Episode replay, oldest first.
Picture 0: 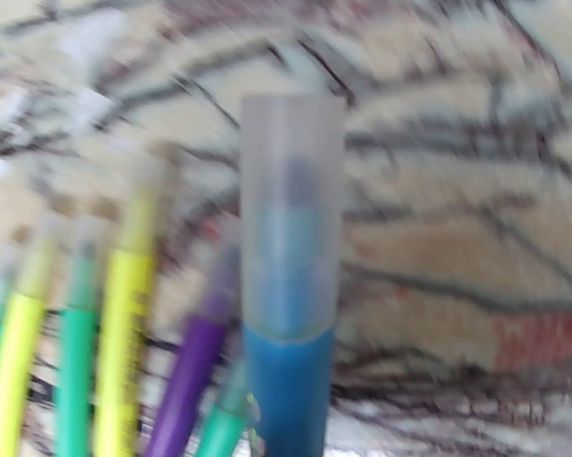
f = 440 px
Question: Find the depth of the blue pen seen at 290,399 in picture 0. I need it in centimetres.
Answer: 7.0cm

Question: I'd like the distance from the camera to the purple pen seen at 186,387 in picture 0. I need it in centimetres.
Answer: 14.5cm

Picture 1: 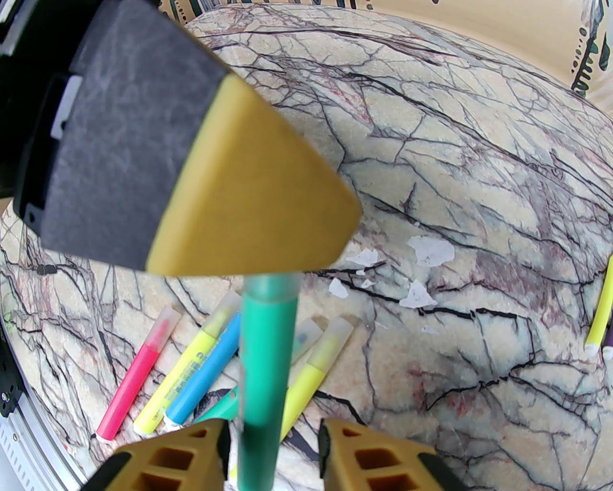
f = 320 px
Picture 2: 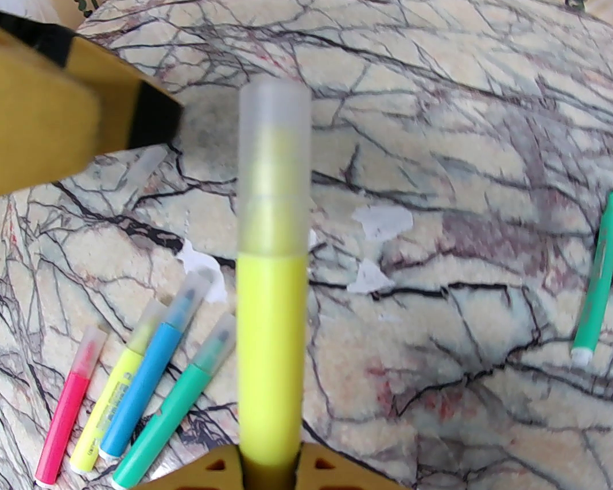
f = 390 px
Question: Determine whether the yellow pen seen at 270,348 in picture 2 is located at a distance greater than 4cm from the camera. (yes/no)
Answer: yes

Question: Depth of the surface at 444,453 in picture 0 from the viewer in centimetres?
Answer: 14.7cm

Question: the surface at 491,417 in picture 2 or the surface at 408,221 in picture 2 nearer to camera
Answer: the surface at 491,417 in picture 2

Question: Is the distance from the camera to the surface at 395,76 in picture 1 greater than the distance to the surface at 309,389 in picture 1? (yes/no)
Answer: yes

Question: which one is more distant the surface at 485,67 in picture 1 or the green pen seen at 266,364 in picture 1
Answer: the surface at 485,67 in picture 1

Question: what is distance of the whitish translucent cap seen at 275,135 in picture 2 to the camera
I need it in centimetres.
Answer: 7.2cm

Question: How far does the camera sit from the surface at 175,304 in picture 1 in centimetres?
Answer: 24.4cm

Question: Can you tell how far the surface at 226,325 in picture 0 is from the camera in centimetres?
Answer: 15.7cm

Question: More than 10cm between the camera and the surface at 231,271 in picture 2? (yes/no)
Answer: yes

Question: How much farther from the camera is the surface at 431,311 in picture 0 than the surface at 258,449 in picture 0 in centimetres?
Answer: 7.7cm

